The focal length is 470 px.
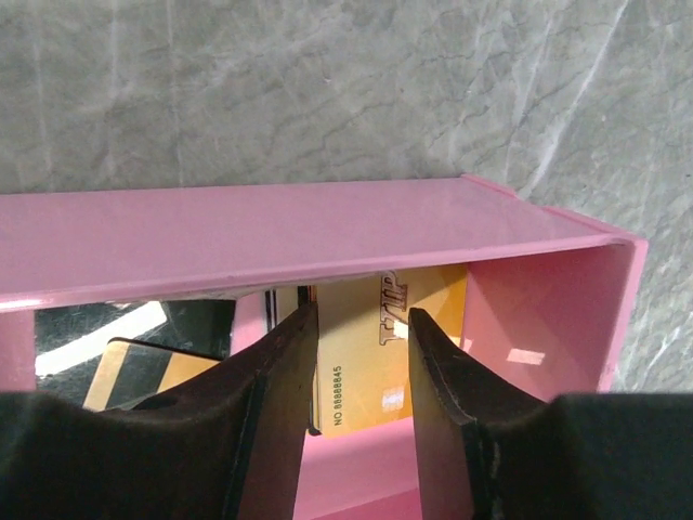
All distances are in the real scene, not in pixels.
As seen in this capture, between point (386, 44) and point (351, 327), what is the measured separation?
0.09 m

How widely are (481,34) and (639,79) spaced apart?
7.5cm

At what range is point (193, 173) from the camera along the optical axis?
14.0 cm

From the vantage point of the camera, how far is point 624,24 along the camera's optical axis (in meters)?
0.16

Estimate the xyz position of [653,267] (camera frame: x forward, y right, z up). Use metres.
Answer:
(0.216, 0.148, -0.003)

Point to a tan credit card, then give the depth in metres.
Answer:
(442, 304), 0.158 metres

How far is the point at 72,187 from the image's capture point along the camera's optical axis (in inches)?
5.22

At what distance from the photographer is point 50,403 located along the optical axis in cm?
3.5

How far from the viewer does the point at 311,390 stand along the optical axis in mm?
132

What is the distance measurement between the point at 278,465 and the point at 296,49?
0.11 metres

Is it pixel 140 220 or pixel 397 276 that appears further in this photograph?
pixel 397 276

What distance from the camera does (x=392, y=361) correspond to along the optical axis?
0.532 ft

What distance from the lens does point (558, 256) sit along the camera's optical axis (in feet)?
0.39

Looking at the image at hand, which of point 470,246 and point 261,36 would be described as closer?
point 470,246

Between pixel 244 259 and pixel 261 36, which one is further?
pixel 261 36

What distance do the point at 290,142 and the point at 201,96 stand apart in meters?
0.03

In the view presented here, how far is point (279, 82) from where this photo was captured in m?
0.14

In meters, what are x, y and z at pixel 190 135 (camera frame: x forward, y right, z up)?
(0.136, -0.044, 0.035)
